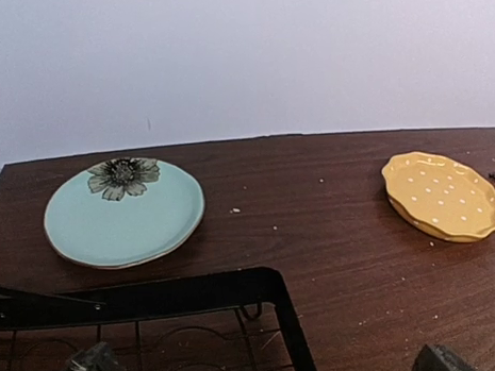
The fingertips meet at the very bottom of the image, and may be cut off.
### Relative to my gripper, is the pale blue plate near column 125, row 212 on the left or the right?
left

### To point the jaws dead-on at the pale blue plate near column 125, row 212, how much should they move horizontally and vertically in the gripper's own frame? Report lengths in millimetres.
180 mm left, 118 mm down

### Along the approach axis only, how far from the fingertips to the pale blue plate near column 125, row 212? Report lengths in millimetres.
298 mm

